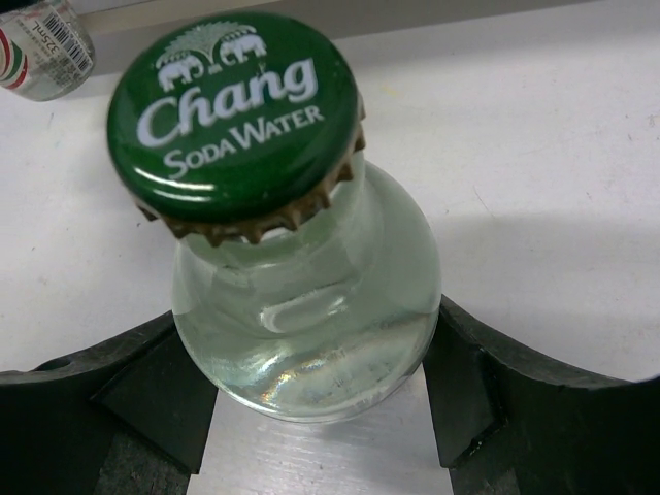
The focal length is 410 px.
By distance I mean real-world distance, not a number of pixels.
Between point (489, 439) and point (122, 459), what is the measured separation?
0.232 ft

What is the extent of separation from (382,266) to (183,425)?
0.07 metres

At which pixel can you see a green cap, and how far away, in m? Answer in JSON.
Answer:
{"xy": [235, 112], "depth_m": 0.059}

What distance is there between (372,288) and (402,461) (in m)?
0.12

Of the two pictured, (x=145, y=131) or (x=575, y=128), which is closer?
(x=145, y=131)

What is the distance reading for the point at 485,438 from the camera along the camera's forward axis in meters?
0.08

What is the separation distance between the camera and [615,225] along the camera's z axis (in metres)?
0.19

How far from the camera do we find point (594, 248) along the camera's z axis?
0.607ft

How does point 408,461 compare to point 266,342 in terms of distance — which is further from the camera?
point 408,461

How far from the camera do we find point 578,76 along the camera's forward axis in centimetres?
22.0

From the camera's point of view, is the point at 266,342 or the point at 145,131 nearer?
the point at 145,131

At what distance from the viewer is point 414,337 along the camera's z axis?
0.337 feet

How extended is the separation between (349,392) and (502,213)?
0.14 meters

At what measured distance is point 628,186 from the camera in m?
0.19

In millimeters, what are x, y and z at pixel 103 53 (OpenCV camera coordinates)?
(-207, -170, 354)

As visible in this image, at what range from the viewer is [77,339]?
0.24 meters

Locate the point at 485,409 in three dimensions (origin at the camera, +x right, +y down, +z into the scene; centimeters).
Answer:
(2.9, 3.3, 8.0)

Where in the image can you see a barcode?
(68,42)

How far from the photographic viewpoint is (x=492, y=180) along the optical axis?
0.21m
